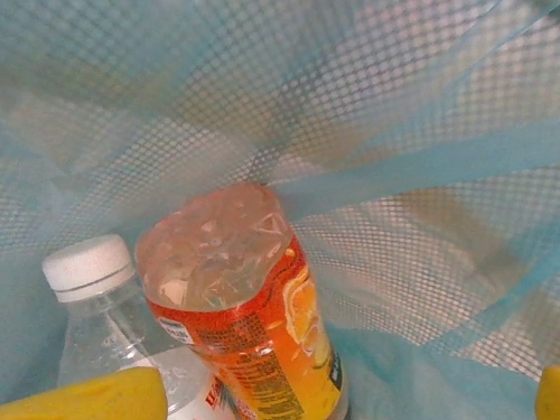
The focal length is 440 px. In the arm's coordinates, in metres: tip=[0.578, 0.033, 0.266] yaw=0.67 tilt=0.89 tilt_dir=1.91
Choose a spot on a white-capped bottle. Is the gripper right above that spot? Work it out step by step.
White-capped bottle: pixel (102, 301)
Going straight down, the gripper lands at: (256, 393)
Gap right in the image ≈ -0.065 m
Gap up in the image ≈ 0.037 m
Image right, in the arm's axes = (cos(yaw), sin(yaw)) = (cos(0.67), sin(0.67)) = (0.784, 0.621)
Image up, in the arm's axes = (-sin(yaw), cos(yaw)) = (-0.621, 0.784)
Move = gap right × image right + gap up × image up = -0.065 × (0.784, 0.621) + 0.037 × (-0.621, 0.784) = (-0.074, -0.011) m
New position = tip + move = (0.578, 0.033) + (-0.074, -0.011) = (0.504, 0.022) m
Distance to move = √((-0.074)² + (-0.011)²) = 0.075 m
Lined up (within 0.02 m)? 0.075 ≥ 0.02, so no
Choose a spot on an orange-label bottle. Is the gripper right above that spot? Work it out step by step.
Orange-label bottle: pixel (248, 313)
Going straight down, the gripper lands at: (256, 393)
Gap right in the image ≈ -0.013 m
Gap up in the image ≈ 0.026 m
Image right, in the arm's axes = (cos(yaw), sin(yaw)) = (cos(0.67), sin(0.67)) = (0.784, 0.621)
Image up, in the arm's axes = (-sin(yaw), cos(yaw)) = (-0.621, 0.784)
Move = gap right × image right + gap up × image up = -0.013 × (0.784, 0.621) + 0.026 × (-0.621, 0.784) = (-0.026, 0.012) m
New position = tip + move = (0.578, 0.033) + (-0.026, 0.012) = (0.552, 0.045) m
Distance to move = √((-0.026)² + 0.012²) = 0.029 m
Lined up (within 0.02 m)? 0.029 ≥ 0.02, so no
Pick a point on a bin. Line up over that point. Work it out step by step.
Bin: pixel (466, 100)
Going straight down, the gripper lands at: (256, 393)
Gap right in the image ≈ 0.027 m
Gap up in the image ≈ 0.071 m
Image right, in the arm's axes = (cos(yaw), sin(yaw)) = (cos(0.67), sin(0.67)) = (0.784, 0.621)
Image up, in the arm's axes = (-sin(yaw), cos(yaw)) = (-0.621, 0.784)
Move = gap right × image right + gap up × image up = 0.027 × (0.784, 0.621) + 0.071 × (-0.621, 0.784) = (-0.023, 0.072) m
New position = tip + move = (0.578, 0.033) + (-0.023, 0.072) = (0.555, 0.105) m
Distance to move = √((-0.023)² + 0.072²) = 0.076 m
Lined up to begin with (within 0.02 m)? 0.076 ≥ 0.02, so no
